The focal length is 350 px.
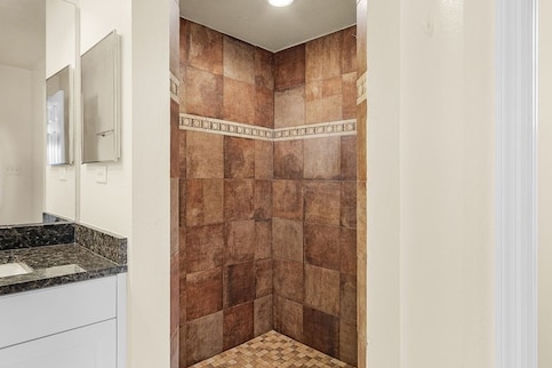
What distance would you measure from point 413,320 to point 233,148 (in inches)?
72.8

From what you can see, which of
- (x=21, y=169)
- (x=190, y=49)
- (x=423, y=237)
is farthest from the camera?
(x=190, y=49)

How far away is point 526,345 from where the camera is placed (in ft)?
2.76

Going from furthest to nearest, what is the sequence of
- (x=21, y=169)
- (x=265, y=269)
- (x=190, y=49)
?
(x=265, y=269) > (x=190, y=49) > (x=21, y=169)

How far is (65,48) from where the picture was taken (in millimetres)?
1705

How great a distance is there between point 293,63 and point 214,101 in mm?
767

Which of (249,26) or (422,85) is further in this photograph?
(249,26)

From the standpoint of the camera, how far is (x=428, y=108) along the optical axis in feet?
3.44

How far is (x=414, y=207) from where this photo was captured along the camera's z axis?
43.4 inches

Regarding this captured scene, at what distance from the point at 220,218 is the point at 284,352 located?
1111 mm

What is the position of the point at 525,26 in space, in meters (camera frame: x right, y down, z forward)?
(0.56, -0.36, 0.84)

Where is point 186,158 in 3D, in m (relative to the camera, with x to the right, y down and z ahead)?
(-0.62, -0.18, 2.36)

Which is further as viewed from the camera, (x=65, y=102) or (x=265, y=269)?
(x=265, y=269)

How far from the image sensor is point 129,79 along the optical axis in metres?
1.34

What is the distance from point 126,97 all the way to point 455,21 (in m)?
1.15

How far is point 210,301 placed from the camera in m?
2.53

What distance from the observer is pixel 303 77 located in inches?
110

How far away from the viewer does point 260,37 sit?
2657 mm

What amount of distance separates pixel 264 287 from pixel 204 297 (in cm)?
60

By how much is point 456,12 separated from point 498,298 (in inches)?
28.9

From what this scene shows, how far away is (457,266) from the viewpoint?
3.17 feet

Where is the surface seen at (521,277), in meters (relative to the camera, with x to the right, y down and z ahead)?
(0.56, 0.21, 0.84)
